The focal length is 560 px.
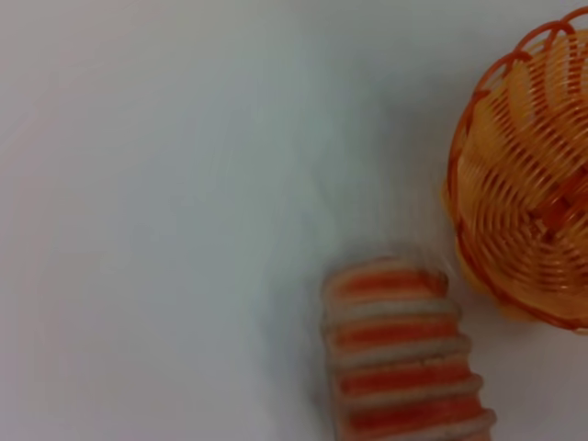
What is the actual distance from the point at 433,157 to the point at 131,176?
0.148m

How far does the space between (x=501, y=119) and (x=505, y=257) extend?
0.065 m

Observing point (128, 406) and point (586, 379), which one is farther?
point (586, 379)

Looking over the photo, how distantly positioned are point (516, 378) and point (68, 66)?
0.254m

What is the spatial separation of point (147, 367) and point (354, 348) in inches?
3.32

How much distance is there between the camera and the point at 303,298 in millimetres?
248

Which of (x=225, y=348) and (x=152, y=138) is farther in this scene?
(x=152, y=138)

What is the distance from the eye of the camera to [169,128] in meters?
0.270

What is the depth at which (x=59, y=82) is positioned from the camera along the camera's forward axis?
0.271m

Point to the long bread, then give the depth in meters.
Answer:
(400, 353), 0.207 meters

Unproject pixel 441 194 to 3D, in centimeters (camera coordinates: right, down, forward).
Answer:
(7.6, -1.4, 27.7)

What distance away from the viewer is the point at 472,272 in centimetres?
22.3

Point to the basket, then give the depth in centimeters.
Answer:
(526, 208), 26.2 centimeters

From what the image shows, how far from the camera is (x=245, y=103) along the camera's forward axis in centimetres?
28.1

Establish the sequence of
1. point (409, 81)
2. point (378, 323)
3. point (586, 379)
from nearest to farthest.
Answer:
point (378, 323) < point (586, 379) < point (409, 81)

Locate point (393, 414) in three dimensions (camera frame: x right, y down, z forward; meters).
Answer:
(0.038, 0.069, 0.202)

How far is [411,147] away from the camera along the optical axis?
0.285 meters

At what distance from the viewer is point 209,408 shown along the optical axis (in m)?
0.226

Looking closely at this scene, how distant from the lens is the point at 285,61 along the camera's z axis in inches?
11.57
